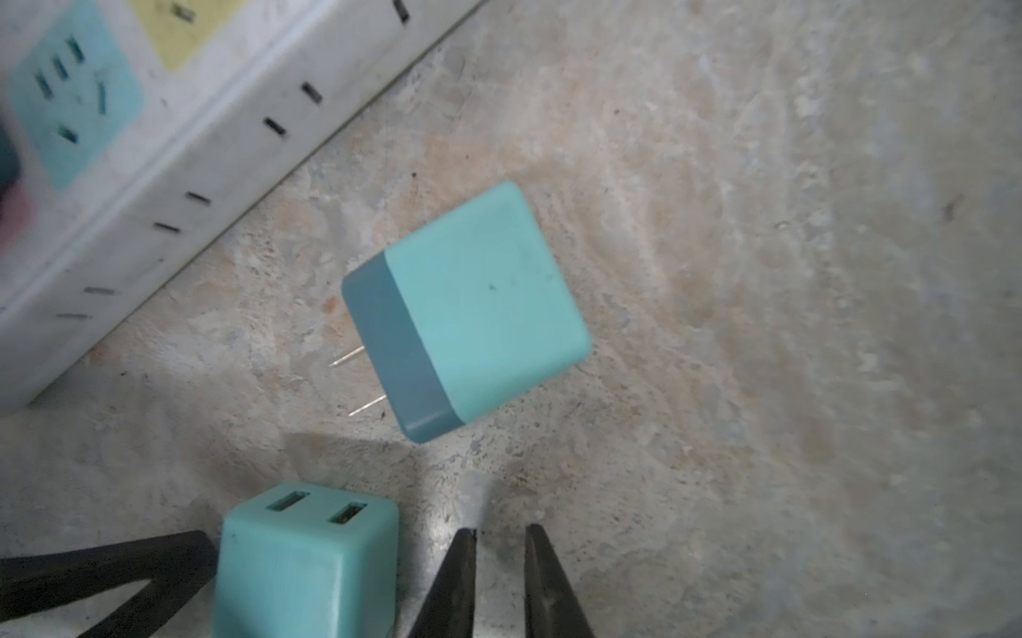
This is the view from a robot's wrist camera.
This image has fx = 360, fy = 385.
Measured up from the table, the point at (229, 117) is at 2.7 cm.
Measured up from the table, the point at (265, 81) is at 2.8 cm.
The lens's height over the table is 10.5 cm.
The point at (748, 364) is 0.0 cm above the table.
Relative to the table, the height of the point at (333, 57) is 2.2 cm.
